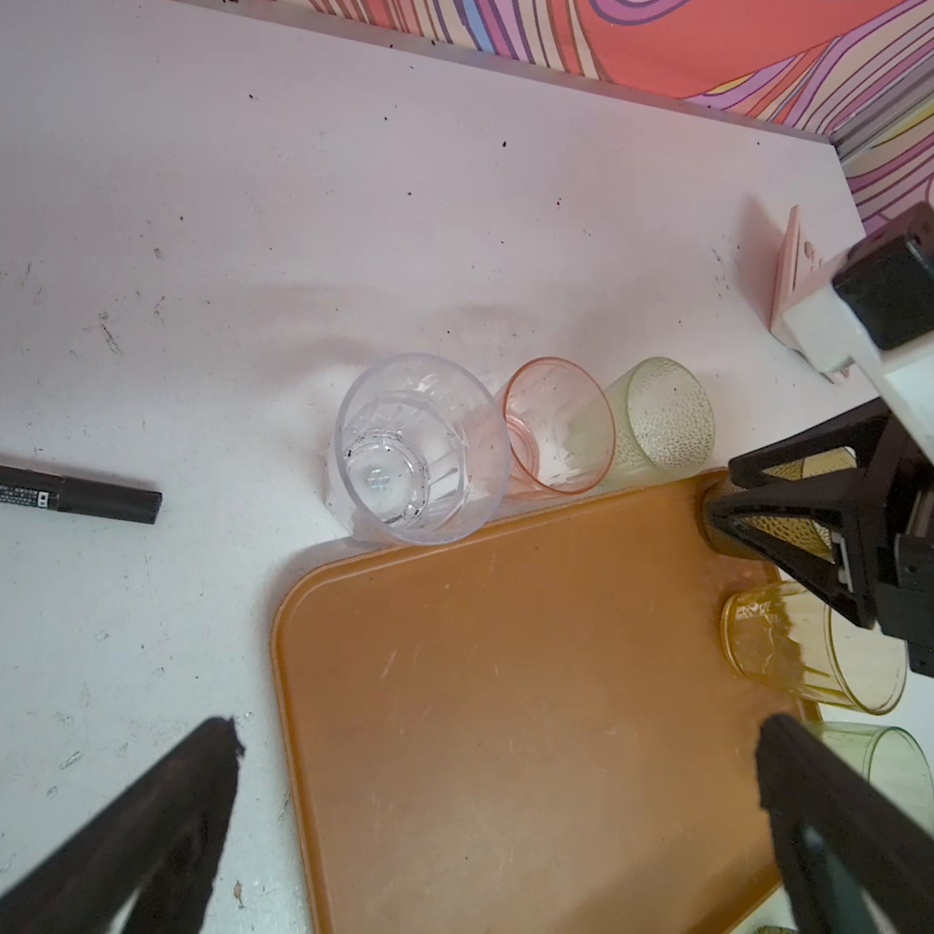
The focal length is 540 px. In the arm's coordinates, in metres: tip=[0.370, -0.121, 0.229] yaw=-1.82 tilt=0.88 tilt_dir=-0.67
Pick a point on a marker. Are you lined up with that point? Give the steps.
Marker: pixel (57, 496)
Spot straight below the gripper: (304, 680)
Error right in the picture ≈ -0.113 m
Error up in the picture ≈ 0.075 m
Picture right, in the arm's axes = (cos(yaw), sin(yaw)) = (cos(-1.82), sin(-1.82)) = (-0.247, -0.969)
Picture up, in the arm's axes = (-sin(yaw), cos(yaw)) = (0.969, -0.247)
Move = error right × picture right + error up × picture up = -0.113 × (-0.247, -0.969) + 0.075 × (0.969, -0.247) = (0.101, 0.091) m
New position = tip + move = (0.370, -0.121) + (0.101, 0.091) = (0.471, -0.030) m
Length of the move = √(0.101² + 0.091²) = 0.136 m
Lined up (within 0.02 m)? 0.136 ≥ 0.02, so no
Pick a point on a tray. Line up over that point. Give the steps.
Tray: pixel (521, 716)
Spot straight below the gripper: (304, 680)
Error right in the picture ≈ 0.128 m
Error up in the picture ≈ -0.023 m
Picture right, in the arm's axes = (cos(yaw), sin(yaw)) = (cos(-1.82), sin(-1.82)) = (-0.247, -0.969)
Picture up, in the arm's axes = (-sin(yaw), cos(yaw)) = (0.969, -0.247)
Move = error right × picture right + error up × picture up = 0.128 × (-0.247, -0.969) + (-0.023) × (0.969, -0.247) = (-0.054, -0.118) m
New position = tip + move = (0.370, -0.121) + (-0.054, -0.118) = (0.316, -0.239) m
Length of the move = √((-0.054)² + (-0.118)²) = 0.130 m
Lined up before moving (within 0.02 m)? 0.130 ≥ 0.02, so no
